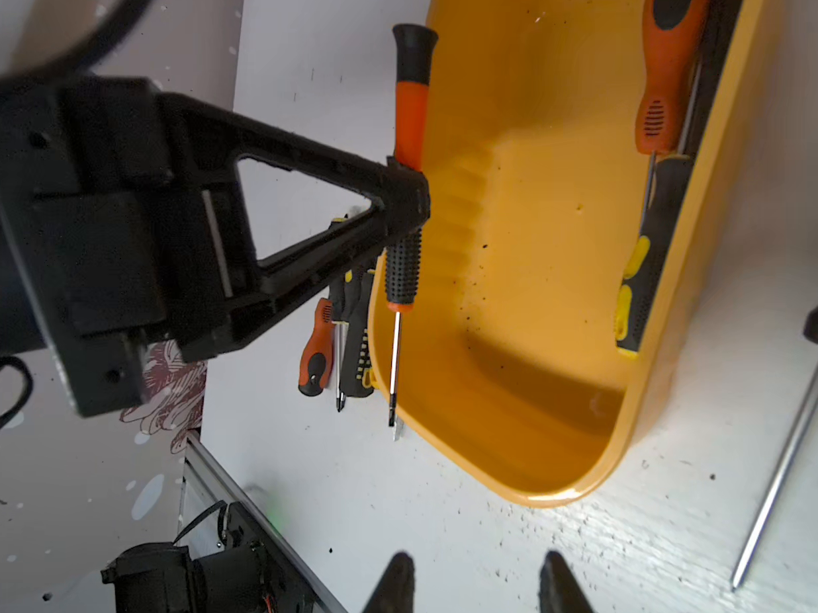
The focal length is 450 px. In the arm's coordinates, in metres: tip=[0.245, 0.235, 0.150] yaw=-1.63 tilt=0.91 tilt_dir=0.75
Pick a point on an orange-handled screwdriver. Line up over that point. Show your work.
Orange-handled screwdriver: at (677, 0)
Where the gripper would land: (685, 473)
Error right in the picture ≈ 0.016 m
Error up in the picture ≈ 0.183 m
Picture right, in the arm's axes = (cos(yaw), sin(yaw)) = (cos(-1.63), sin(-1.63)) = (-0.059, -0.998)
Picture up, in the arm's axes = (-sin(yaw), cos(yaw)) = (0.998, -0.059)
Move = error right × picture right + error up × picture up = 0.016 × (-0.059, -0.998) + 0.183 × (0.998, -0.059) = (0.182, -0.027) m
Goal = tip + move = (0.245, 0.235) + (0.182, -0.027) = (0.427, 0.208) m
Distance to move = √(0.182² + (-0.027)²) = 0.184 m
Already lined up (within 0.02 m)? 0.184 ≥ 0.02, so no
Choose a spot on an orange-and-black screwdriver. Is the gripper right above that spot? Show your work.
Orange-and-black screwdriver: at (417, 38)
Where the gripper would land: (685, 473)
Error right in the picture ≈ -0.035 m
Error up in the picture ≈ 0.141 m
Picture right, in the arm's axes = (cos(yaw), sin(yaw)) = (cos(-1.63), sin(-1.63)) = (-0.059, -0.998)
Picture up, in the arm's axes = (-sin(yaw), cos(yaw)) = (0.998, -0.059)
Move = error right × picture right + error up × picture up = -0.035 × (-0.059, -0.998) + 0.141 × (0.998, -0.059) = (0.143, 0.027) m
Goal = tip + move = (0.245, 0.235) + (0.143, 0.027) = (0.388, 0.262) m
Distance to move = √(0.143² + 0.027²) = 0.146 m
Lined up (within 0.02 m)? 0.146 ≥ 0.02, so no
